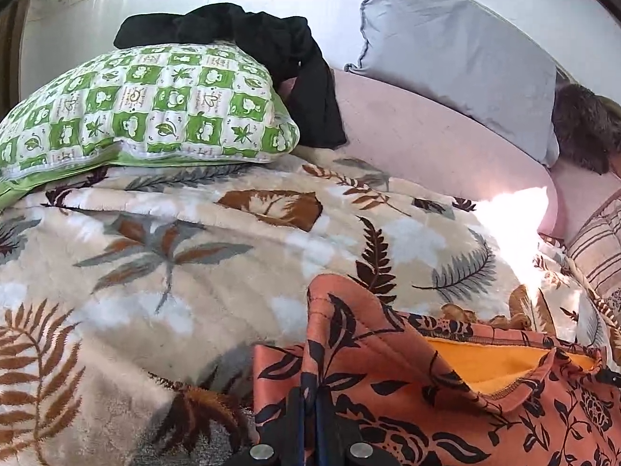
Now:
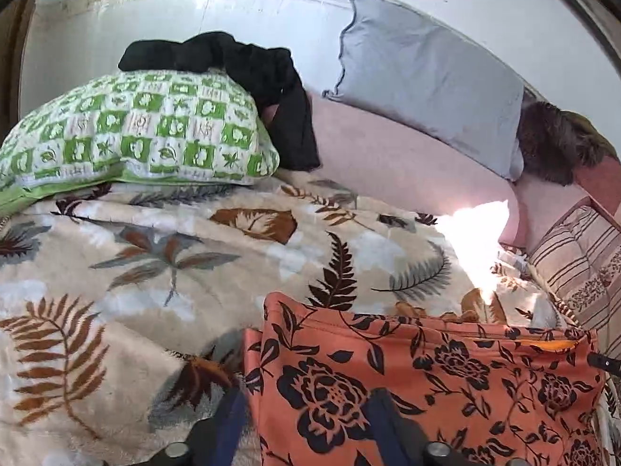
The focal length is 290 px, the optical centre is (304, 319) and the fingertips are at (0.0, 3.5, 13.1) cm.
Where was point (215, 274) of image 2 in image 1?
[221, 270]
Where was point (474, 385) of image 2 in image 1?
[531, 411]
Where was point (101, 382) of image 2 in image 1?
[75, 415]
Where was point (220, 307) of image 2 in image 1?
[225, 314]
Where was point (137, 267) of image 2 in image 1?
[127, 263]
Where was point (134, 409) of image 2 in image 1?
[113, 454]
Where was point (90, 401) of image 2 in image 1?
[61, 440]
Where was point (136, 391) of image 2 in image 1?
[116, 429]
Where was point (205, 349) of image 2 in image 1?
[204, 371]
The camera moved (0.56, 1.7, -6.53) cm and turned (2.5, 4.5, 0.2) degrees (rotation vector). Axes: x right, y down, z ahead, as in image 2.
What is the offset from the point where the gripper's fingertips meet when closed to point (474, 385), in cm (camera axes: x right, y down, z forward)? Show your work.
Same point in image 1: (531, 411)
Lens distortion: too large to triangulate
Depth by eye ~ 25.5 cm
Right of the camera ~ 17.4 cm
Down from the camera ~ 6.8 cm
From the fingertips = (right, down, depth) - fingertips = (17.4, 6.8, 25.5) - (0.0, 3.5, 13.1) = (17.4, 3.3, 12.4) cm
Is that point where the fingertips would close? no
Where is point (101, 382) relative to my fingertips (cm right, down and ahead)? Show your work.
Same point in image 1: (75, 415)
Lens distortion: too large to triangulate
Depth by eye ~ 18.4 cm
Right of the camera ~ -16.0 cm
Down from the camera ~ 5.0 cm
From the fingertips = (right, down, depth) - fingertips = (-16.0, 5.0, 18.4) - (0.0, 3.5, 13.1) = (-16.0, 1.5, 5.3) cm
Is that point where the fingertips would close? no
